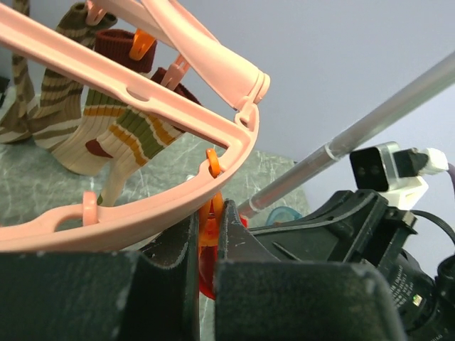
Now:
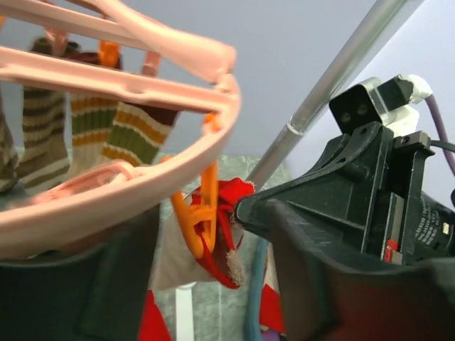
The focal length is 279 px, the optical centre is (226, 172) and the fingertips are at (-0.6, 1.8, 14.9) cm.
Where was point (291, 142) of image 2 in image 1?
[324, 164]
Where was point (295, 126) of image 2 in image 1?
[333, 150]
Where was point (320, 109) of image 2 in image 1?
[363, 141]
